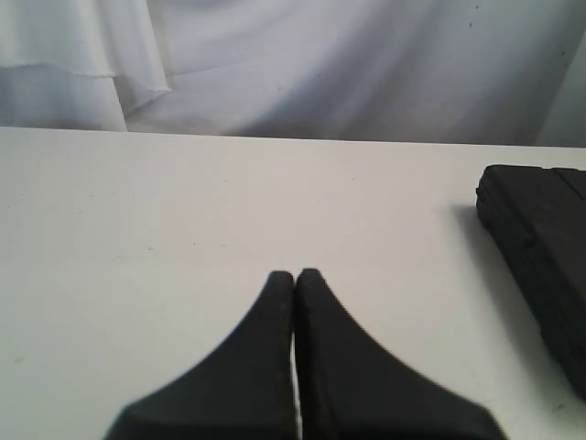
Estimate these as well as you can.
Q: Can you tell how much farther the camera is from the spot at pixel column 135, row 98 than from the spot at pixel column 29, row 180? Answer in a sentence.
A: Behind the spot at pixel column 29, row 180, at a greater camera distance, sits the spot at pixel column 135, row 98, by 217 millimetres.
Q: the spot at pixel column 578, row 119 vs the spot at pixel column 408, row 204, which is further away
Answer in a sentence.
A: Comparing the spot at pixel column 408, row 204 and the spot at pixel column 578, row 119, the more distant object is the spot at pixel column 578, row 119.
Q: What's the as-the-crow-flies distance from the spot at pixel column 38, row 161 to the spot at pixel column 336, row 225? Answer in a sentence.
A: In the real scene, the spot at pixel column 38, row 161 and the spot at pixel column 336, row 225 are separated by 406 millimetres, point to point.
Q: How far are the spot at pixel column 578, row 119 and the spot at pixel column 29, row 180 from each other? Answer in a sentence.
A: The spot at pixel column 578, row 119 and the spot at pixel column 29, row 180 are 843 millimetres apart.
Q: Say which is nearer to the lens: the spot at pixel column 336, row 225 or the spot at pixel column 38, row 161. Answer in a sentence.
A: Out of the spot at pixel column 336, row 225 and the spot at pixel column 38, row 161, closest to the camera is the spot at pixel column 336, row 225.
Q: Tell me the distance from the viewpoint to the spot at pixel column 361, row 273. Answer in a sentence.
A: The spot at pixel column 361, row 273 lies at roughly 422 millimetres from the camera.
